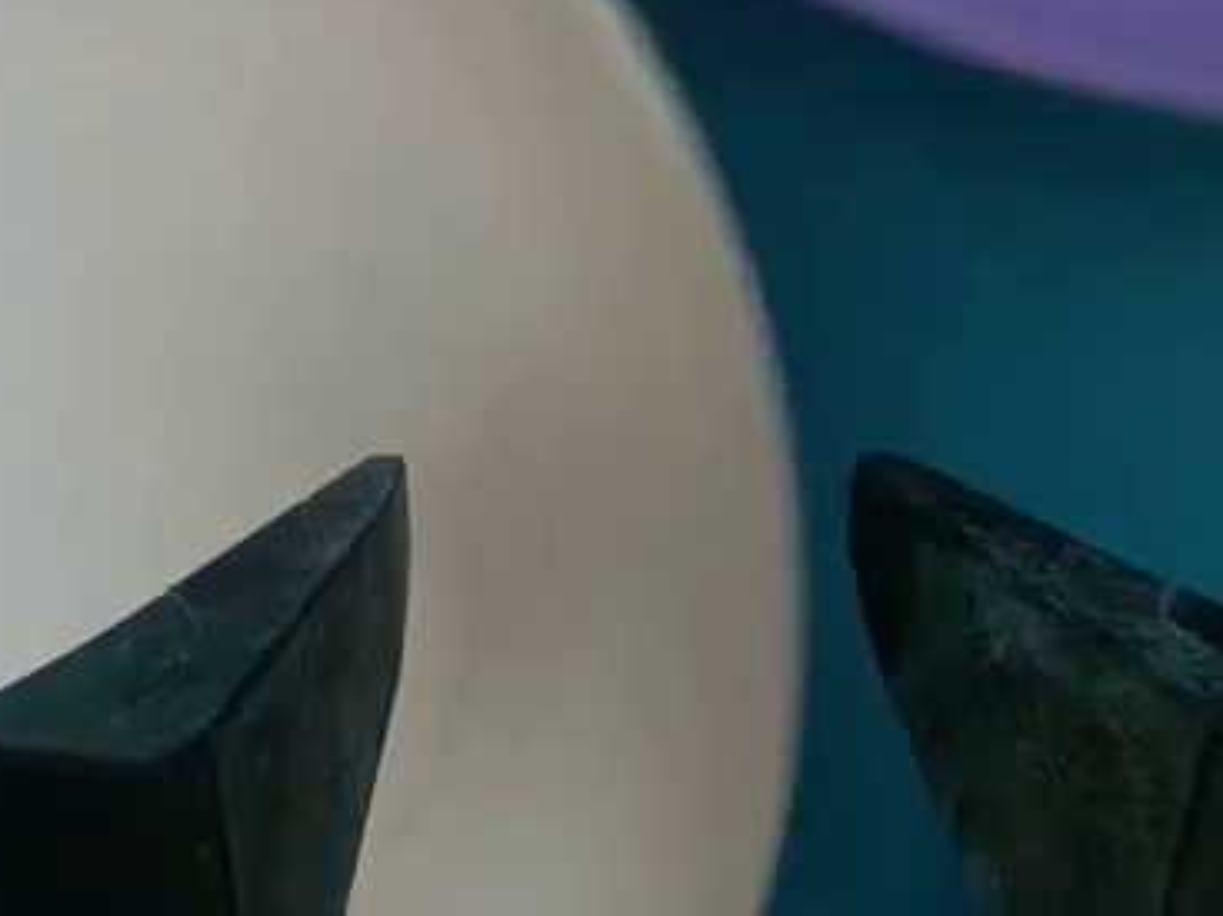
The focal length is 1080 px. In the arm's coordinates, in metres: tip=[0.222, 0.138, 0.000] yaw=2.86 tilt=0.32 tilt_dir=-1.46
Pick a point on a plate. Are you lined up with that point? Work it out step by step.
Plate: pixel (754, 547)
Spot straight below the gripper: (647, 499)
Gap right in the image ~ 0.012 m
Gap up in the image ~ -0.004 m
Image right, in the arm's axes = (cos(yaw), sin(yaw)) = (cos(2.86), sin(2.86)) = (-0.961, 0.278)
Image up, in the arm's axes = (-sin(yaw), cos(yaw)) = (-0.278, -0.961)
Move = gap right * image right + gap up * image up = 0.012 * (-0.961, 0.278) + (-0.004) * (-0.278, -0.961) = (-0.010, 0.007) m
Target = tip + move = (0.222, 0.138) + (-0.010, 0.007) = (0.212, 0.145) m
Distance to move = sqrt((-0.010)**2 + 0.007**2) = 0.012 m
Lined up (within 0.02 m)? 0.012 < 0.02, so yes
